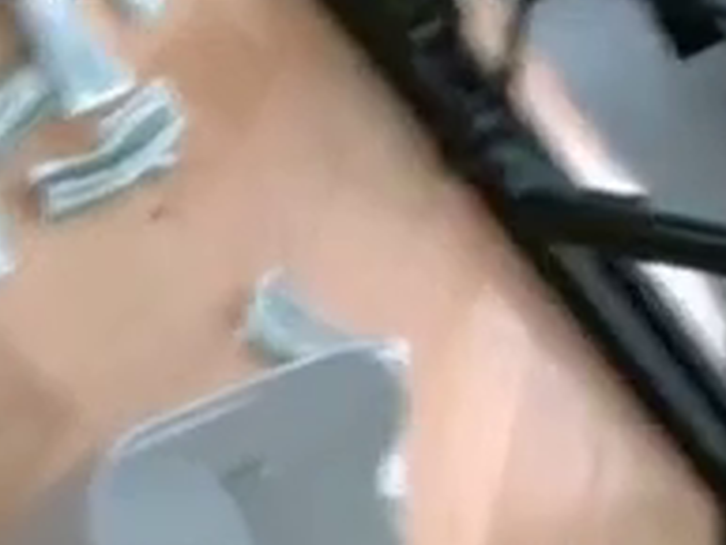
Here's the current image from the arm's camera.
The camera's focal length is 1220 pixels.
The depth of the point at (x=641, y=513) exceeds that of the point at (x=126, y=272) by 8.8 inches.
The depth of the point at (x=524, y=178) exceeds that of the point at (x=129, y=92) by 7.3 inches.
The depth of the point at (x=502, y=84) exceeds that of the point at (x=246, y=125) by 5.8 inches.
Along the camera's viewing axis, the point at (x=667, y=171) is 125.6 inches out.
